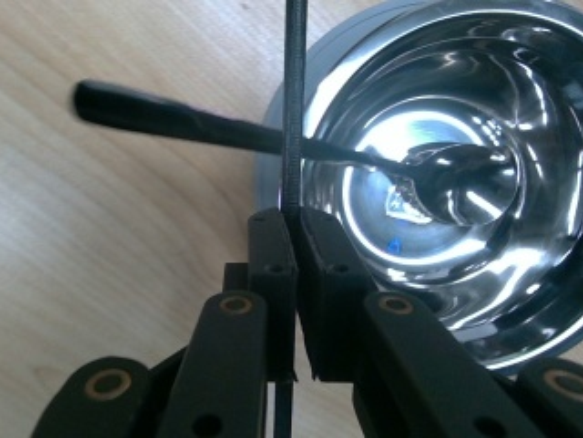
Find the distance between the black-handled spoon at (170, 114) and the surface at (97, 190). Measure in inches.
3.9 in.
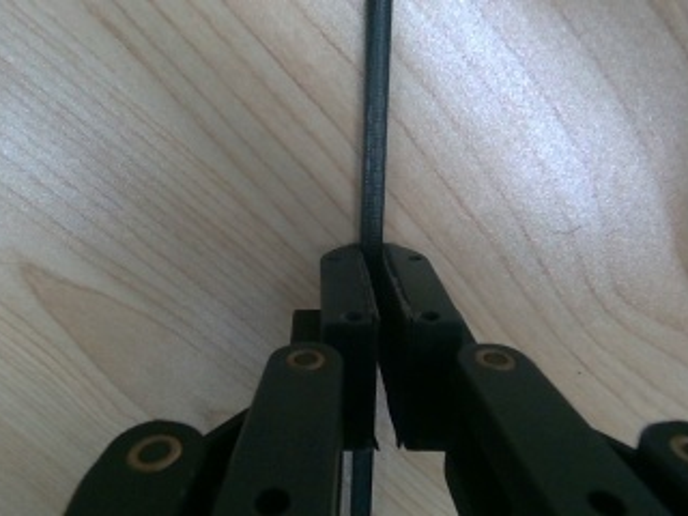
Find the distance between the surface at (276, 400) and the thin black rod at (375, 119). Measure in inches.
2.4 in.
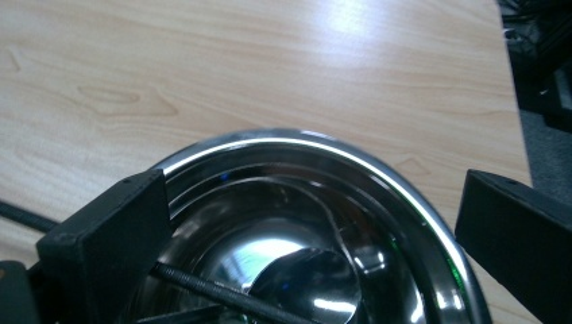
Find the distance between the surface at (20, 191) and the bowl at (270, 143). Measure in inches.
5.1 in.
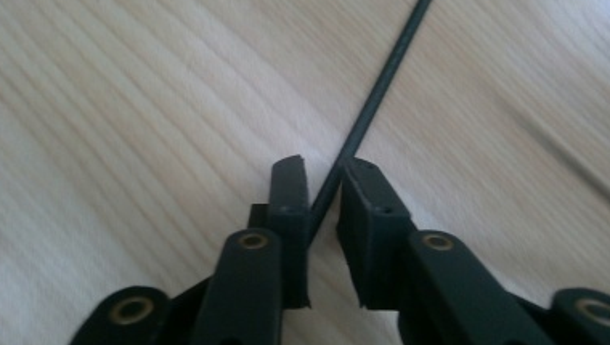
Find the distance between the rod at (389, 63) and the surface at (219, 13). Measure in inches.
2.6 in.
